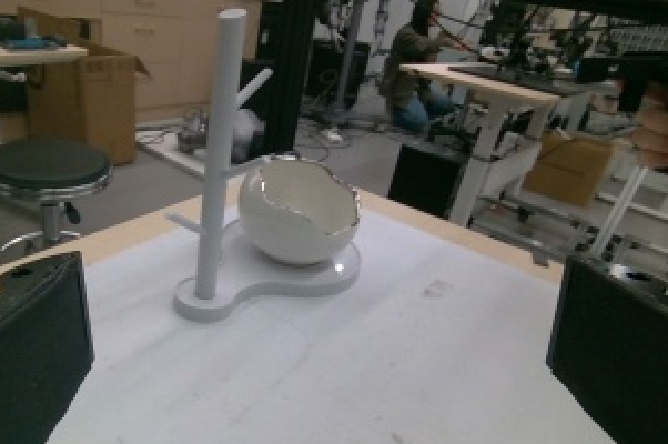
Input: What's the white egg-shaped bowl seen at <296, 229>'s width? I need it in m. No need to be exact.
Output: The white egg-shaped bowl seen at <296, 229>: about 0.14 m.
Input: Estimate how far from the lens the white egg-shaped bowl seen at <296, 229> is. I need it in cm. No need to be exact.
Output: Its depth is about 48 cm.
